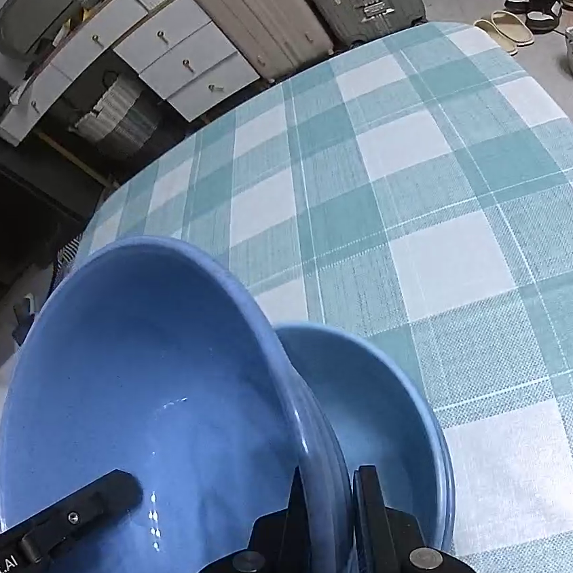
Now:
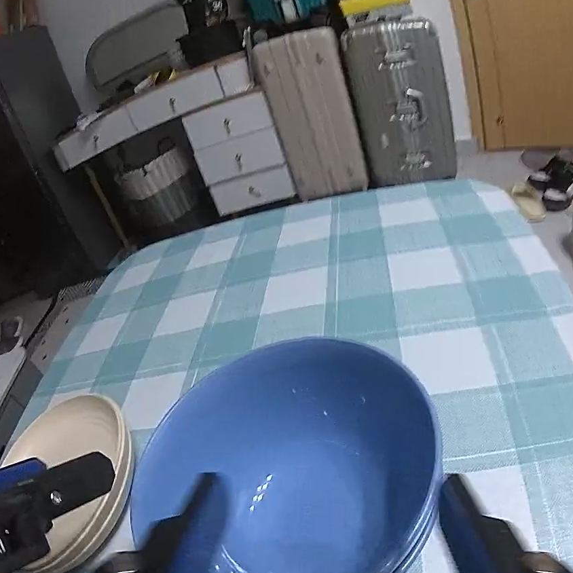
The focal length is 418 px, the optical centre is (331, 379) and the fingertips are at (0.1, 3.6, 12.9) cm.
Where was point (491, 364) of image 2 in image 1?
[505, 259]
